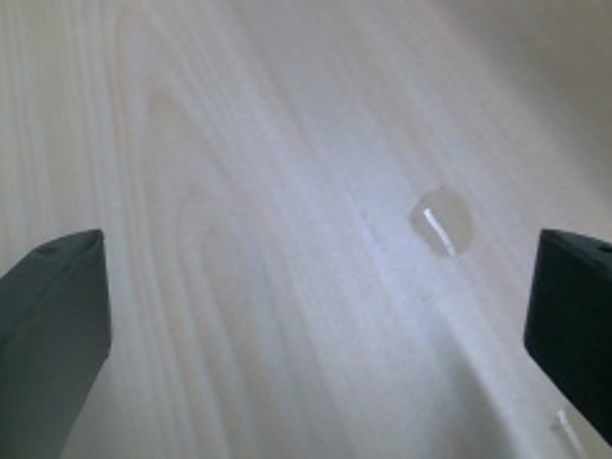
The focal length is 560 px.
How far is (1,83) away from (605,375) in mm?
181

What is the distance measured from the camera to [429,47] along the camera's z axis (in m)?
0.177

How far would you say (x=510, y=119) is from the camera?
0.533ft

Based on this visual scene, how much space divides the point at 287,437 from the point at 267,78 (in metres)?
0.105

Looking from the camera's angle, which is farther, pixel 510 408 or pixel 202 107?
pixel 202 107

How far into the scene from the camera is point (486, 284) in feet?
0.456

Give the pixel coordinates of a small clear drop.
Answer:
(442, 220)

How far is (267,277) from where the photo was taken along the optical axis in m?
0.141

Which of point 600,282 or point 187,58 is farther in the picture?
point 187,58

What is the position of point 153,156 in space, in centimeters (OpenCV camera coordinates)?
(-4.4, -2.1, 15.9)

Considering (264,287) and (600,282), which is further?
(264,287)

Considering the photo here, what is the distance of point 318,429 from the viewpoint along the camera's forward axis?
124mm

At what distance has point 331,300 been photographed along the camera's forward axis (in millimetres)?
138

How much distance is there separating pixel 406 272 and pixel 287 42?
0.281 feet

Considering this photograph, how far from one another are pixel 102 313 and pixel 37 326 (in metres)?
0.022

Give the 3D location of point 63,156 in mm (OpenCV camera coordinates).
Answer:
(-71, -22, 160)

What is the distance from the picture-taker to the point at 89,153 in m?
0.160

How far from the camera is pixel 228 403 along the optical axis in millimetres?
126
